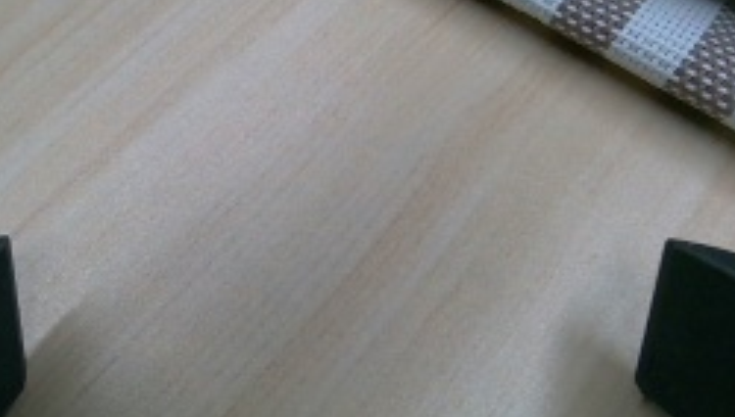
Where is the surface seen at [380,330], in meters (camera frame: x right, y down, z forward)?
(0.002, 0.019, 0.102)

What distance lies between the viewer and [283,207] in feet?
0.36

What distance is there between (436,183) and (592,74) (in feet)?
0.13

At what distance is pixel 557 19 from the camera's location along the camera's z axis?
126 millimetres

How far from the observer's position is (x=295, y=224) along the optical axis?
4.27 inches

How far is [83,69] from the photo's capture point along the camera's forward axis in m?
0.12

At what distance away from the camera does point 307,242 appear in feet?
0.35

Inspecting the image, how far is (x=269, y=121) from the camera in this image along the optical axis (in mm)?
117

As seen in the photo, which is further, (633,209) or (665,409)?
(633,209)

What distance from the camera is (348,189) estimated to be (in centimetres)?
11.3

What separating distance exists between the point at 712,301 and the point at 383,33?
0.251ft

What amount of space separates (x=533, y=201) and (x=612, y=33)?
3.5cm

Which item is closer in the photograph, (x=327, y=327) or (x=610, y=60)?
(x=327, y=327)

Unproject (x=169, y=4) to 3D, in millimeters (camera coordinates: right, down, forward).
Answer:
(-41, -42, 127)

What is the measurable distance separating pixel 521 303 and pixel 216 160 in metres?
0.06

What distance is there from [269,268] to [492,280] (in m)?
0.04

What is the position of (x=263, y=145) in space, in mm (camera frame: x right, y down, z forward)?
(-19, -11, 115)

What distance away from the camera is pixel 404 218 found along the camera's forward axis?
112 mm

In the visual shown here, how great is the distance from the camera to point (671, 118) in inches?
5.05

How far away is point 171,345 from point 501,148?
68 millimetres

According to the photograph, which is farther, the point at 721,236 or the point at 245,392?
the point at 721,236
